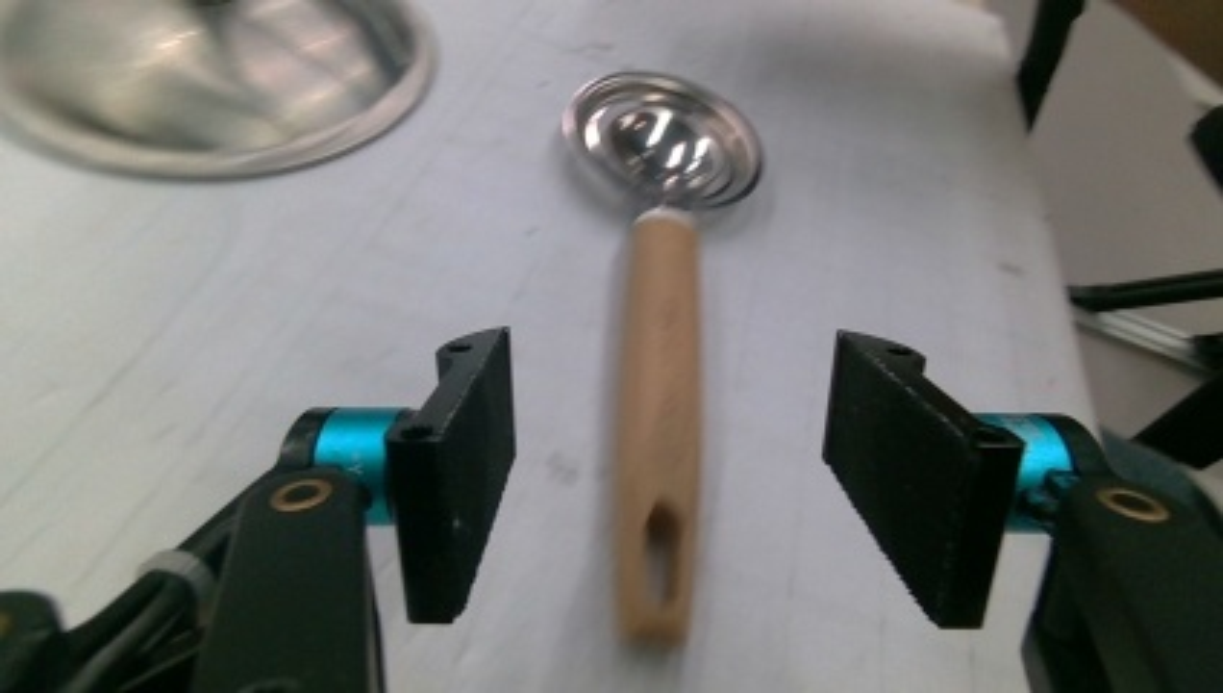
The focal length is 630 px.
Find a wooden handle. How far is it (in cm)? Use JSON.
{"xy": [659, 350], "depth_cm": 17.0}
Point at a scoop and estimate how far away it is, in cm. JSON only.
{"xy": [650, 128], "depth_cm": 23.8}
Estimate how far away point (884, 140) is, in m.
0.291
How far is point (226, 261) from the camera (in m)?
0.179
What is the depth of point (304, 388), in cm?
16.2
